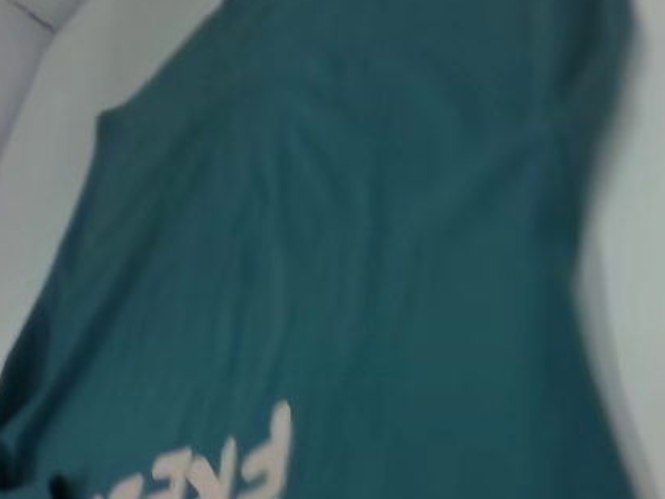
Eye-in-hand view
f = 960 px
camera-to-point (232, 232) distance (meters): 0.551
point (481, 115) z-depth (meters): 0.407
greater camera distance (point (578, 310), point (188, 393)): point (188, 393)
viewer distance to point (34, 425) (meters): 0.613
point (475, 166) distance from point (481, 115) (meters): 0.026
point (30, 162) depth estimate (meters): 1.092
